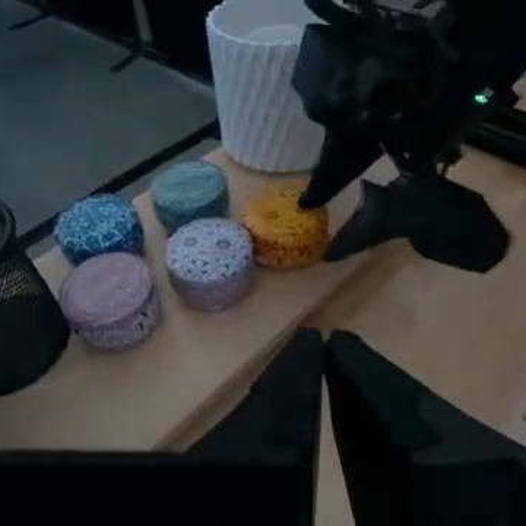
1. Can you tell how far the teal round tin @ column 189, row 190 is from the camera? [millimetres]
Approx. 377 millimetres
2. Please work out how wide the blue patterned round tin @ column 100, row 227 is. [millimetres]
Approx. 64 millimetres
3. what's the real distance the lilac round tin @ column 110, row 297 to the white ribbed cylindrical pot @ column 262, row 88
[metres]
Approx. 0.203 metres
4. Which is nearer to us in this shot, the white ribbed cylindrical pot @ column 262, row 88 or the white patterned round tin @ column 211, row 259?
The white patterned round tin
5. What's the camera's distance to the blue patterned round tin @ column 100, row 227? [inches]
Approx. 13.8 inches
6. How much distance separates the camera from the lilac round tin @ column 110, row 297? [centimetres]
Approx. 31.1 centimetres
